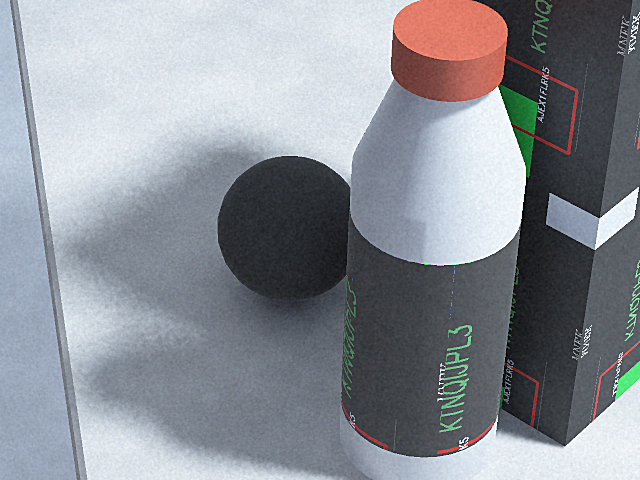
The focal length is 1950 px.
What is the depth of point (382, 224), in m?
0.529
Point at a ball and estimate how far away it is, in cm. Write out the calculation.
Pixel: (286, 228)
Opposite edges: (279, 300), (286, 156)
Size in the image = √((286 - 279)² + (300 - 156)²) = 144 px
True size ≈ 4.7 cm
Depth = focal length · true size / size in the image = 1950 · 4.7 / 144 = 63.6 cm
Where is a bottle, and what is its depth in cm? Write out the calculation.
Pixel: (432, 251)
Opposite edges: (348, 236), (517, 244)
Size in the image = √((517 - 348)² + (244 - 236)²) = 169 px
True size ≈ 4.7 cm
Depth = focal length · true size / size in the image = 1950 · 4.7 / 169 = 54.2 cm
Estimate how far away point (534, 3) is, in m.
0.522
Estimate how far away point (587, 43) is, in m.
0.516
